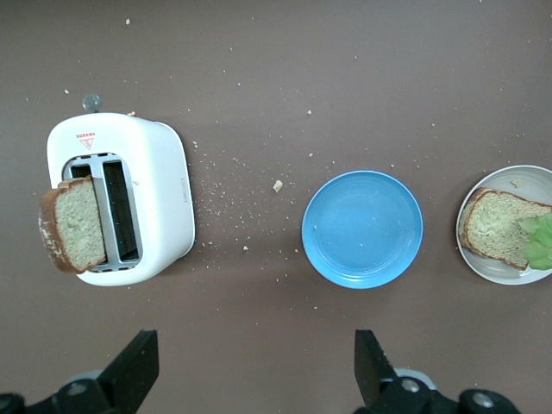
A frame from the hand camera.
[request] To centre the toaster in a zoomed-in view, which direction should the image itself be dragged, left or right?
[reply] Right
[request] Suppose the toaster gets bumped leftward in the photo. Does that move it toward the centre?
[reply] No
